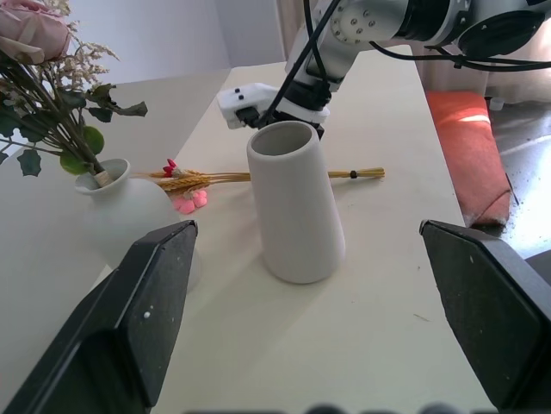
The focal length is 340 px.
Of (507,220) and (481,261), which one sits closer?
(481,261)

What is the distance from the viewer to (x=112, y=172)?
0.971 ft

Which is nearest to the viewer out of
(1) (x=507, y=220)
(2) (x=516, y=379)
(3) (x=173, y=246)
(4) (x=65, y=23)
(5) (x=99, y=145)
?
(2) (x=516, y=379)

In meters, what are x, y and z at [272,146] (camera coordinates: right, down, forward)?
(-0.003, -0.054, 0.288)

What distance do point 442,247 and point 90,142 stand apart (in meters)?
0.283

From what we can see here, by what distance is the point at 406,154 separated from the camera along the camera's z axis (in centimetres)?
43.6

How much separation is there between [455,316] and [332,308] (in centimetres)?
22.1

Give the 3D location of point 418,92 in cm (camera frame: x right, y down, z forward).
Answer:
(23.4, -19.2, 55.5)

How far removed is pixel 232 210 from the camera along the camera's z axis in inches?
16.62

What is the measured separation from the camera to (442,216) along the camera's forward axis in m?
0.348

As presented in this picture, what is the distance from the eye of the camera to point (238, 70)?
0.806 metres

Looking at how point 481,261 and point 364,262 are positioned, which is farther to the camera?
point 364,262

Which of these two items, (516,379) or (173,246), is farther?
(173,246)

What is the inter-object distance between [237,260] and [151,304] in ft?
0.966

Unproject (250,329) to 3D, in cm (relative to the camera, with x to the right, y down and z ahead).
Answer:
(-2.3, 10.6, 29.8)

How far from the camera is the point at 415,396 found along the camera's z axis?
235mm

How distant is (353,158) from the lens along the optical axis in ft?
1.484

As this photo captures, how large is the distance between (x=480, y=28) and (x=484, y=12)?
0.013 metres

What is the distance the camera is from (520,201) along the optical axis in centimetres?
114.1

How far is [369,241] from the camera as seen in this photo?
343 millimetres

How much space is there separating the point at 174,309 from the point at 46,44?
237mm

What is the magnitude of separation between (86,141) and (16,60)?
7.2cm

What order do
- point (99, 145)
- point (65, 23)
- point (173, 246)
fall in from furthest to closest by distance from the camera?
point (99, 145) > point (65, 23) > point (173, 246)
